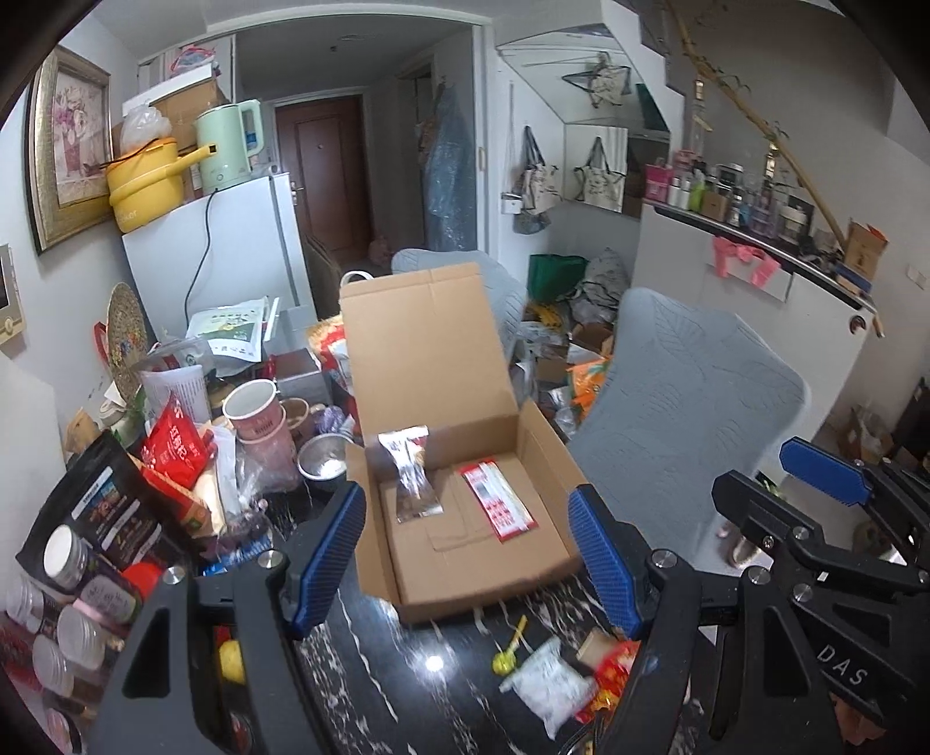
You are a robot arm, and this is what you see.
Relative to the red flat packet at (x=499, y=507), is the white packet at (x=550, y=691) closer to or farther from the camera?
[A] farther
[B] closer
[B] closer
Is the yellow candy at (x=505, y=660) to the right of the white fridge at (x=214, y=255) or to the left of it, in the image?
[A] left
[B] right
[B] right
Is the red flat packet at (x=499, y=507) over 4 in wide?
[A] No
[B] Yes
[A] No
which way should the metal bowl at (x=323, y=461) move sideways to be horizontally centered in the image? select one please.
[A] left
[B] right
[B] right
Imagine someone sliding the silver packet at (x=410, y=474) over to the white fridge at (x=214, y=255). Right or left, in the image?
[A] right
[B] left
[B] left
